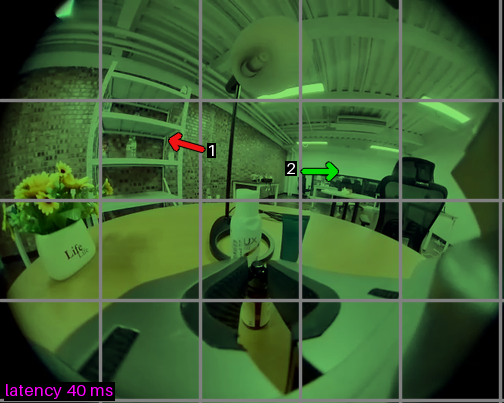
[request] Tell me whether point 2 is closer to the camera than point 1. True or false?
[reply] false
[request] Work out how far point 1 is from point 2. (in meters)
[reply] 5.62m
